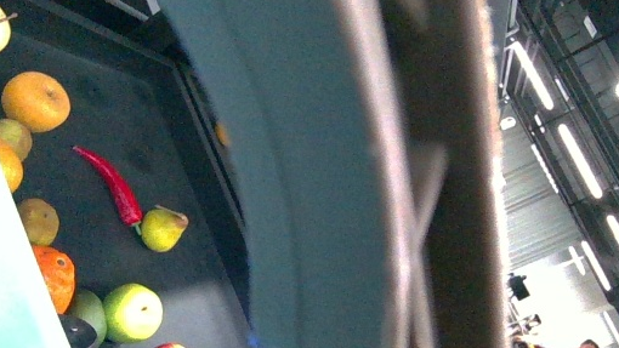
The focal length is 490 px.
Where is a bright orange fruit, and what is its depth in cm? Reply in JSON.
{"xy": [57, 267], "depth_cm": 52.4}
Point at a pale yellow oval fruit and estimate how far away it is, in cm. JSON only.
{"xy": [9, 130], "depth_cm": 59.2}
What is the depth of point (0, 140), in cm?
54.7
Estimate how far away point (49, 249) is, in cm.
53.9
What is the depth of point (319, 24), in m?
0.066
